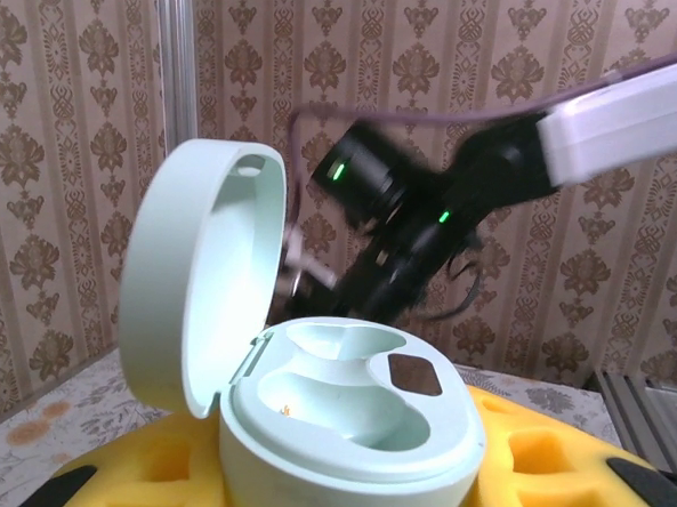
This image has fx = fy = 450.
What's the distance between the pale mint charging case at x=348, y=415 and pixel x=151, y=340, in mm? It's about 34 millimeters.
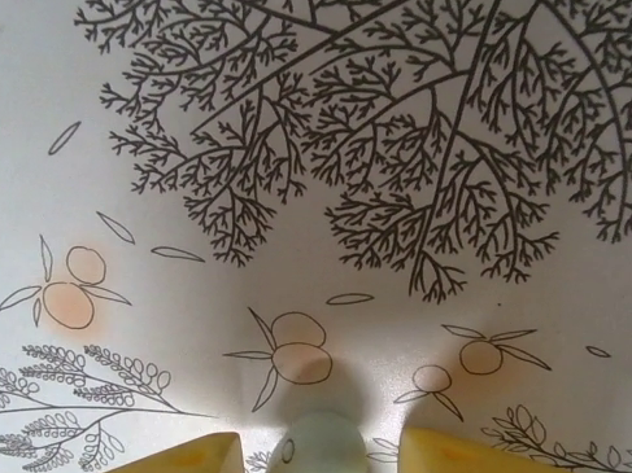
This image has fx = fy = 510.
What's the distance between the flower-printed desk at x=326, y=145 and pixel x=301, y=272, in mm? It's about 21 millimeters.
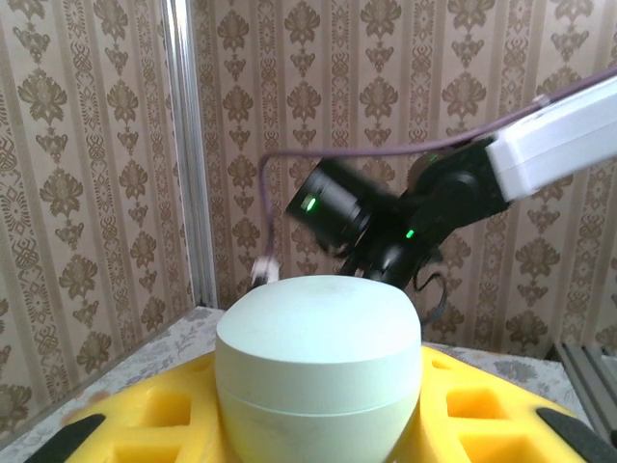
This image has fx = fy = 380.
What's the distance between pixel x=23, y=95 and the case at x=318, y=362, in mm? It's about 621 millimeters.
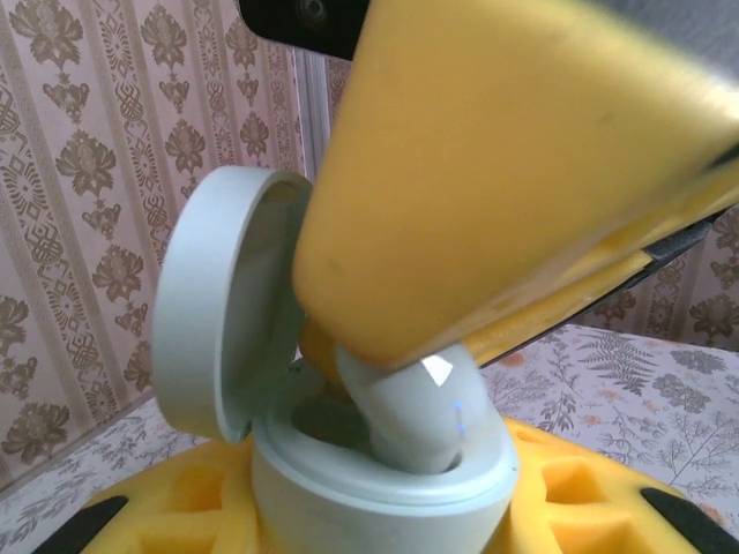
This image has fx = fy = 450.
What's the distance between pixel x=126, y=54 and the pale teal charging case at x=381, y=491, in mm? It's about 633 millimeters.
